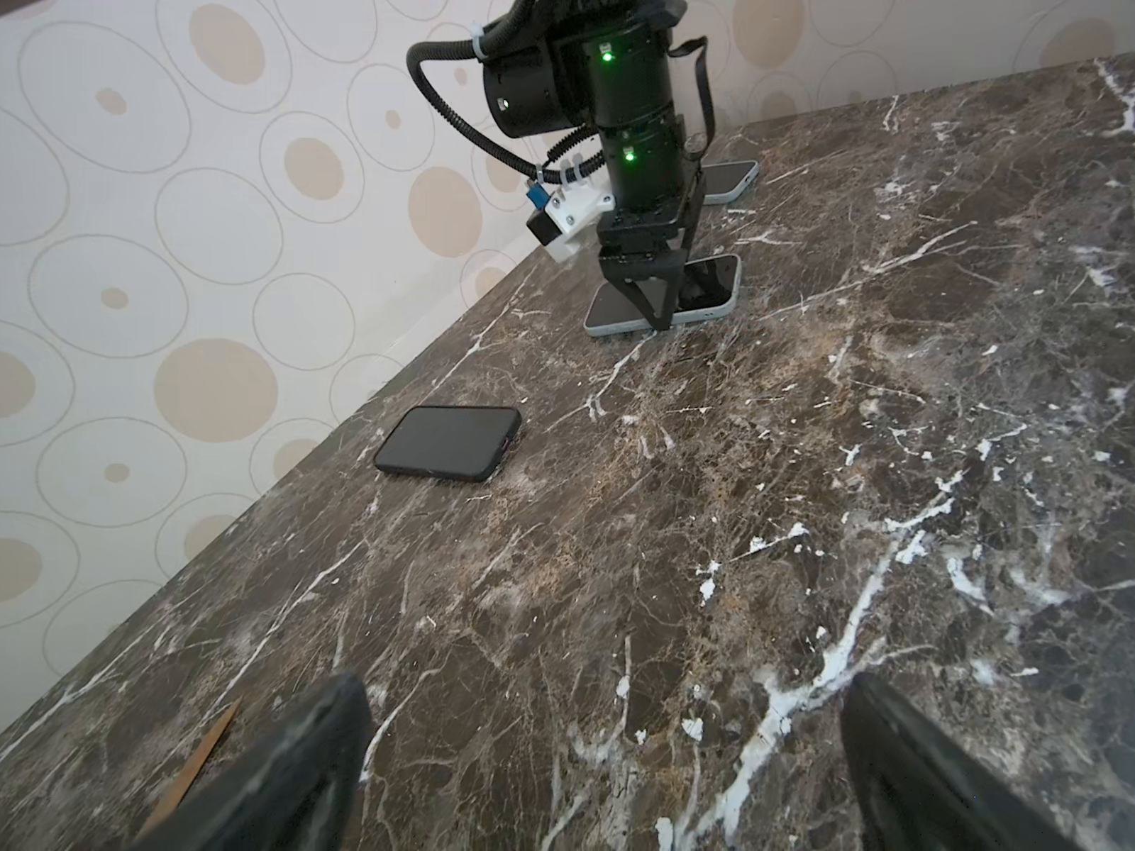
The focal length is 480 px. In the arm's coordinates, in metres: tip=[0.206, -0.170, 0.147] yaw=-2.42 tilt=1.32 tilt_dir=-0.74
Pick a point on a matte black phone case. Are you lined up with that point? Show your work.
Matte black phone case: pixel (446, 445)
Where the gripper would land if it went straight down: (745, 837)
Error right in the picture ≈ -0.207 m
Error up in the picture ≈ 0.272 m
Picture right, in the arm's axes = (cos(yaw), sin(yaw)) = (cos(-2.42), sin(-2.42)) = (-0.751, -0.661)
Picture up, in the arm's axes = (-sin(yaw), cos(yaw)) = (0.661, -0.751)
Move = error right × picture right + error up × picture up = -0.207 × (-0.751, -0.661) + 0.272 × (0.661, -0.751) = (0.335, -0.067) m
Target = tip + move = (0.206, -0.170) + (0.335, -0.067) = (0.541, -0.237) m
Distance to move = √(0.335² + (-0.067)²) = 0.342 m
Lined up (within 0.02 m)? 0.342 ≥ 0.02, so no
